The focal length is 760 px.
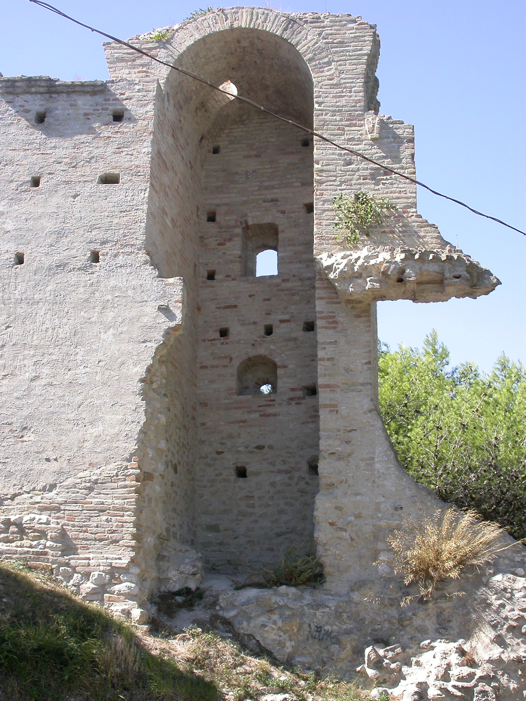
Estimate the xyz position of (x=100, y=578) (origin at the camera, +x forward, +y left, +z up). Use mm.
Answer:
(8125, 1733, -2427)

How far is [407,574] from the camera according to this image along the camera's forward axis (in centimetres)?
842

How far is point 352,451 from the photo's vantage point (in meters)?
9.12

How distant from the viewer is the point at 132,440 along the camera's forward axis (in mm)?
8688

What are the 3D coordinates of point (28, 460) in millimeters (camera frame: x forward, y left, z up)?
(8734, 2683, -1258)

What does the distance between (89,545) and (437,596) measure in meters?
3.83

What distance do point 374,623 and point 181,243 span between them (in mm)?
6045

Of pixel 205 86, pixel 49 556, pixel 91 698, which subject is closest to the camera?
pixel 91 698

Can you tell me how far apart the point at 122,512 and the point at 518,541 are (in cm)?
439

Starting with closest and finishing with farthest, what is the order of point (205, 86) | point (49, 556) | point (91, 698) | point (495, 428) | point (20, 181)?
point (91, 698)
point (49, 556)
point (20, 181)
point (205, 86)
point (495, 428)

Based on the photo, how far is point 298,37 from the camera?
444 inches

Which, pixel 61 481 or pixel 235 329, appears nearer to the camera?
pixel 61 481

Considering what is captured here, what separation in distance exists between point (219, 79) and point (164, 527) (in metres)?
7.17

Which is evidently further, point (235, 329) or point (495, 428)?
point (495, 428)

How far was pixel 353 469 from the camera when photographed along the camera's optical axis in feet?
29.7

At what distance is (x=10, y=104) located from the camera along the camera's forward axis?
10617mm

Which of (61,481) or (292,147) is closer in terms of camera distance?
(61,481)

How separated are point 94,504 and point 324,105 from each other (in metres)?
6.30

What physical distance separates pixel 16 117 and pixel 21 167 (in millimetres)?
855

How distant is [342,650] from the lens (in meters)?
8.09

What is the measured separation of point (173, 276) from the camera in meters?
10.8

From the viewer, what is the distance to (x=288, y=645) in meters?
8.14

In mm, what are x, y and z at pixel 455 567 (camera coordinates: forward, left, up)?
(8242, -2085, -2345)
